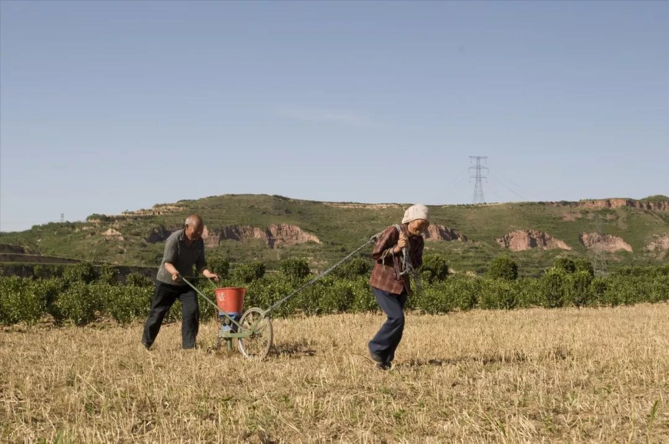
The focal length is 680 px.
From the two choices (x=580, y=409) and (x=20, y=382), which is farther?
(x=20, y=382)

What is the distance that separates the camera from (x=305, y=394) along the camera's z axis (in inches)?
252

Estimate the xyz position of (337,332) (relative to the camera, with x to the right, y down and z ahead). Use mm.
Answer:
(49, 1927, 11922)

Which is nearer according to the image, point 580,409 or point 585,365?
point 580,409

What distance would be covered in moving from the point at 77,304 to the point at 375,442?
1270 centimetres

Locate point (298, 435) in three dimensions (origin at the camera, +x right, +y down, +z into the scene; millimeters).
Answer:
(-271, 1619, 5184)

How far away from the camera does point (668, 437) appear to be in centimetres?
488

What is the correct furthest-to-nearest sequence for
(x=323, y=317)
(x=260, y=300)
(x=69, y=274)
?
1. (x=69, y=274)
2. (x=260, y=300)
3. (x=323, y=317)

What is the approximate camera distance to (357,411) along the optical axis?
222 inches

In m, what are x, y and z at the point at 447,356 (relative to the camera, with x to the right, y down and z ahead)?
(1.49, 1.78, 8.99)

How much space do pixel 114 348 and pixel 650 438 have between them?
7.91 meters

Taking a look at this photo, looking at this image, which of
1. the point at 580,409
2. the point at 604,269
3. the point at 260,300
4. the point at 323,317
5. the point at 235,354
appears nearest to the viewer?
the point at 580,409

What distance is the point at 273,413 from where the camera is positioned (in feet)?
18.4

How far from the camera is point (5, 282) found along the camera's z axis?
2008 centimetres

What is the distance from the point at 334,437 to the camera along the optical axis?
517 cm

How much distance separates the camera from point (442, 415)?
5.61 metres

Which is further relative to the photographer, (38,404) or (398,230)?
(398,230)

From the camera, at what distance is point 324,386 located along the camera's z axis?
22.3ft

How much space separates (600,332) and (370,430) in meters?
7.90

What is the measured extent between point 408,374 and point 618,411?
2307 mm

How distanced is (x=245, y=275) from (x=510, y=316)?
66.8 feet

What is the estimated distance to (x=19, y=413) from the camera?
229 inches

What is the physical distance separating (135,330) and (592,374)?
909 centimetres
